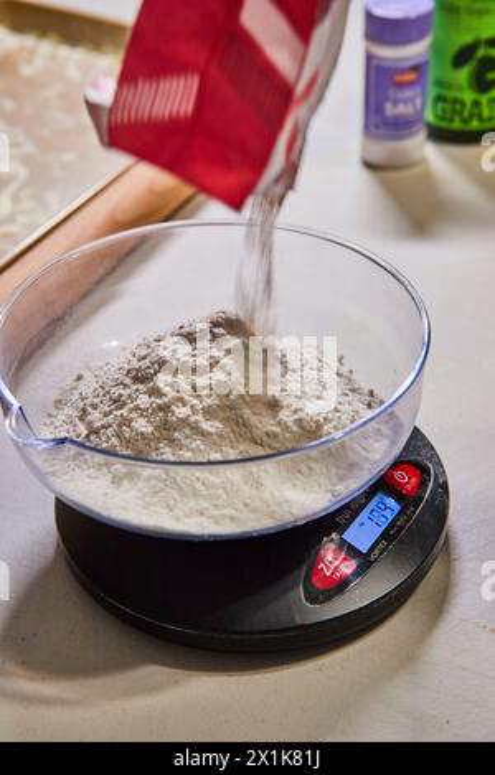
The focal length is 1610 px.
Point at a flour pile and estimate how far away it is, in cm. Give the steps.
Pixel: (208, 431)
Endpoints: (43, 434), (393, 434)
Apparent size = 393 - 43 = 350 px
Real size ≈ 17.1 cm
Depth = focal length · real size / apparent size = 1610 · 17.1 / 350 = 78.7 cm
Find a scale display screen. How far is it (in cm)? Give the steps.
Pixel: (372, 521)
Endpoints: (352, 544), (393, 498)
Apparent size = √((393 - 352)² + (544 - 498)²) = 62 px
Real size ≈ 3.1 cm
Depth = focal length · real size / apparent size = 1610 · 3.1 / 62 = 80.5 cm
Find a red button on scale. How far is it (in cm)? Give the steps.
Pixel: (332, 568)
Endpoints: (315, 587), (342, 553)
Apparent size = √((342 - 315)² + (587 - 553)²) = 43 px
Real size ≈ 2.1 cm
Depth = focal length · real size / apparent size = 1610 · 2.1 / 43 = 78.6 cm
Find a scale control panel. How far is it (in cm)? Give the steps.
Pixel: (367, 530)
Endpoints: (306, 599), (426, 464)
Apparent size = √((426 - 306)² + (599 - 464)²) = 181 px
Real size ≈ 9.0 cm
Depth = focal length · real size / apparent size = 1610 · 9.0 / 181 = 80.1 cm
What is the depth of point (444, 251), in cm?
105.9
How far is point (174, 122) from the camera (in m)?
0.69
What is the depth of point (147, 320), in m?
0.97
